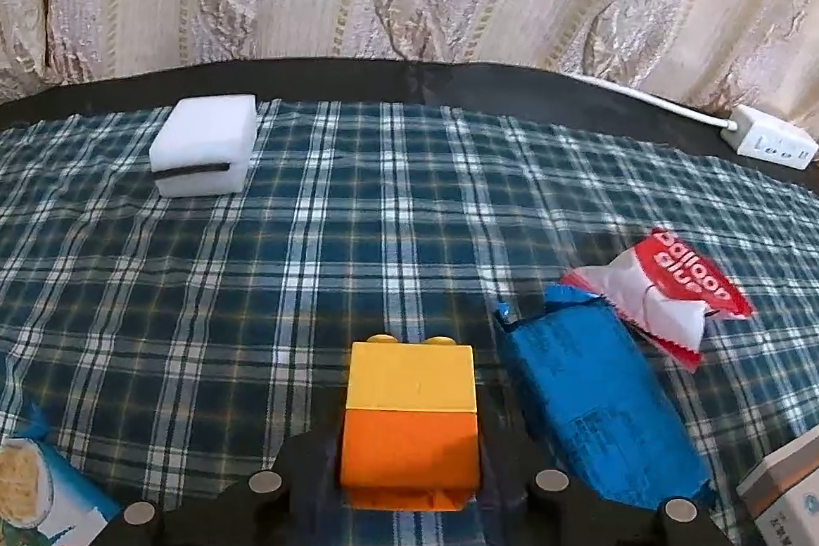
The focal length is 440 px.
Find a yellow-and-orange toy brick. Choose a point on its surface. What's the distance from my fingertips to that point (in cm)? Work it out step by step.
Where the fingertips would meet: pixel (411, 398), depth ≈ 13.1 cm
Yellow-and-orange toy brick: pixel (411, 450), depth ≈ 9.5 cm
Forward = object depth - fingertip depth = 9.5 - 13.1 = -3.6 cm
Right of the fingertips ≈ 0.0 cm
Down from the fingertips ≈ 0.3 cm
Distance = sqrt(forward^2 + right^2 + down^2) = sqrt((-3.6)^2 + 0.0^2 + 0.3^2) = 3.6 cm
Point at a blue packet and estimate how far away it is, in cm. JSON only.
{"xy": [591, 396], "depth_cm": 12.0}
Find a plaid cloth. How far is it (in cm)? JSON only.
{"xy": [114, 326], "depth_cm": 13.6}
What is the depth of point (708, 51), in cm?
28.6
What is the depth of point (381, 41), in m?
0.288
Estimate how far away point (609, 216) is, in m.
0.213
